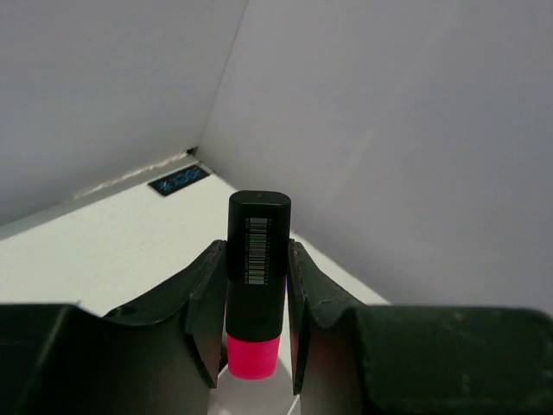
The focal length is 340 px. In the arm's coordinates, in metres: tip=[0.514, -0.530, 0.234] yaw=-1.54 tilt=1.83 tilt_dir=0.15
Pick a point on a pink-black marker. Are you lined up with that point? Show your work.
Pink-black marker: at (257, 220)
Where the gripper would land, going straight down: (257, 249)
Gap right in the picture: about -0.008 m
Gap up in the picture: about -0.009 m (measured in the arm's xy plane; from this camera angle, the point appears above the landing spot)
Picture right, in the arm's axes = (cos(yaw), sin(yaw)) = (cos(-1.54), sin(-1.54)) = (0.031, -1.000)
Picture up, in the arm's axes = (-sin(yaw), cos(yaw)) = (1.000, 0.031)
Move = gap right * picture right + gap up * picture up = -0.008 * (0.031, -1.000) + (-0.009) * (1.000, 0.031) = (-0.009, 0.008) m
Goal = tip + move = (0.514, -0.530) + (-0.009, 0.008) = (0.505, -0.522) m
Distance to move = sqrt((-0.009)^2 + 0.008^2) = 0.012 m
Lined up (within 0.02 m)? 0.012 < 0.02, so yes
